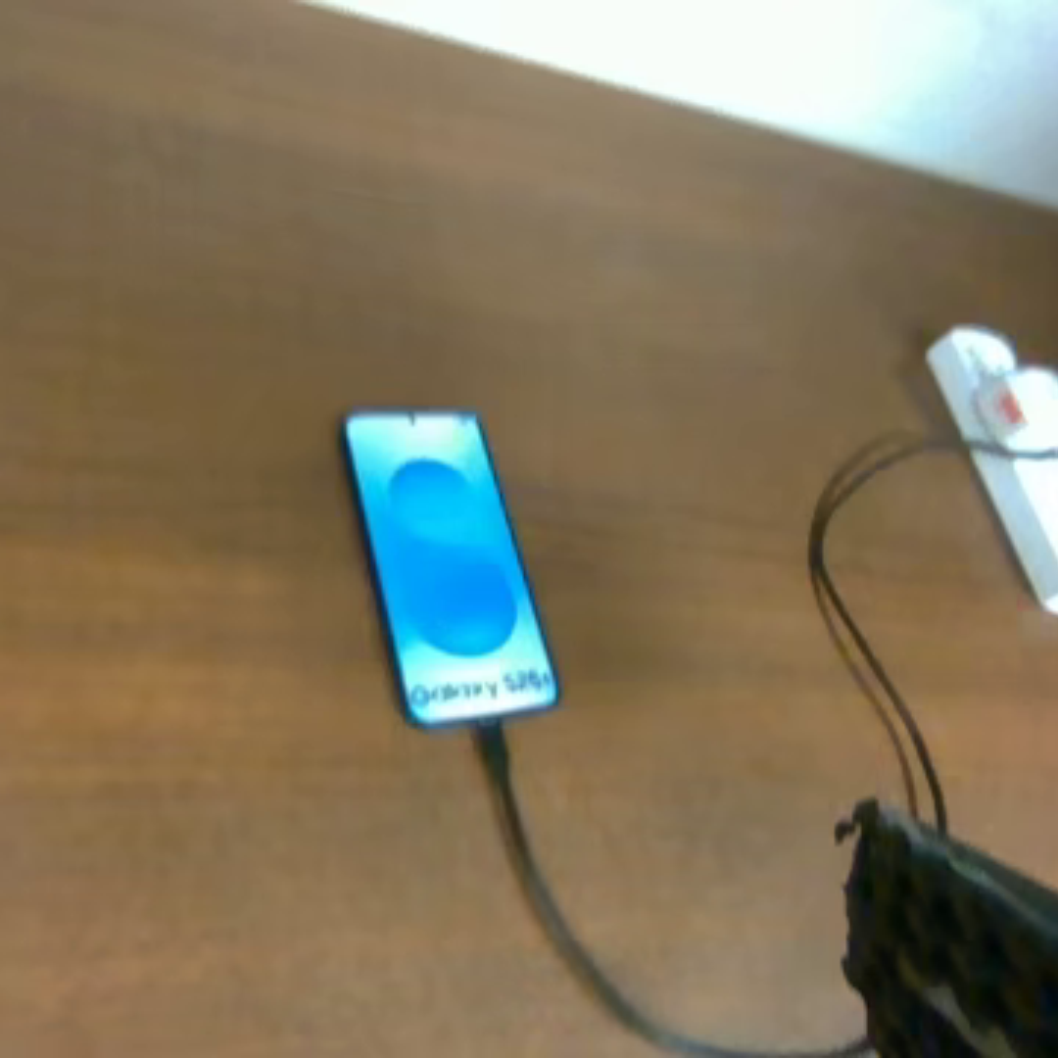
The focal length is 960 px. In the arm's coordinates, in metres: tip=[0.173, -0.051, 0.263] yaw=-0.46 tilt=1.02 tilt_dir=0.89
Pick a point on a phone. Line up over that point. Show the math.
Phone: at (474, 671)
Where the gripper would land: (125, 1015)
Gap right in the image: about 0.129 m
Gap up in the image: about 0.140 m
Image right, in the arm's axes = (cos(yaw), sin(yaw)) = (cos(-0.46), sin(-0.46)) = (0.896, -0.444)
Image up, in the arm's axes = (-sin(yaw), cos(yaw)) = (0.444, 0.896)
Move = gap right * image right + gap up * image up = 0.129 * (0.896, -0.444) + 0.140 * (0.444, 0.896) = (0.178, 0.068) m
Goal = tip + move = (0.173, -0.051) + (0.178, 0.068) = (0.351, 0.017) m
Distance to move = sqrt(0.178^2 + 0.068^2) = 0.191 m
Lined up already (within 0.02 m)? 0.191 >= 0.02, so no
